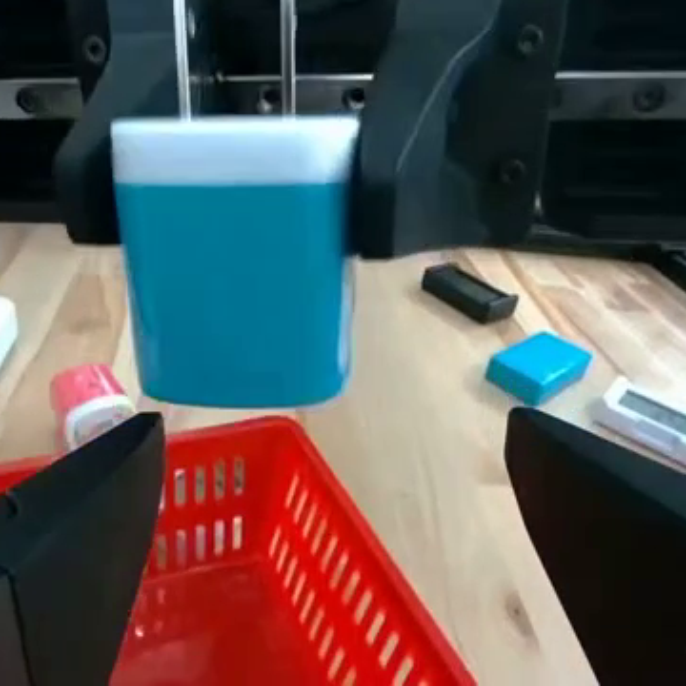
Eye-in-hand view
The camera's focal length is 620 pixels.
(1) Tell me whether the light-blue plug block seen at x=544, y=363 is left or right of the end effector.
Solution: Right, I think.
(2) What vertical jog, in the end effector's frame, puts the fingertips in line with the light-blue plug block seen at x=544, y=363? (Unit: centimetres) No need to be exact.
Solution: Move 9cm down.
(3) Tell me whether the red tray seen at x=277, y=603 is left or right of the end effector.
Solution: Left, I think.
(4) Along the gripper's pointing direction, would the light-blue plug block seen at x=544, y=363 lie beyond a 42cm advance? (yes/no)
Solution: no
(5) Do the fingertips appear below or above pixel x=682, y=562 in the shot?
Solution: The fingertips appear above pixel x=682, y=562 in the shot.
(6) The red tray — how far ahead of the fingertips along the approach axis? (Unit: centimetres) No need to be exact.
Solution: Close to 7cm.
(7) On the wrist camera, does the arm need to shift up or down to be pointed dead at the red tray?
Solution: Down, as the camera sees it.
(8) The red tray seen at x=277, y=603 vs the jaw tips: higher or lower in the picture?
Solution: In the picture, the red tray seen at x=277, y=603 appears lower than the jaw tips.
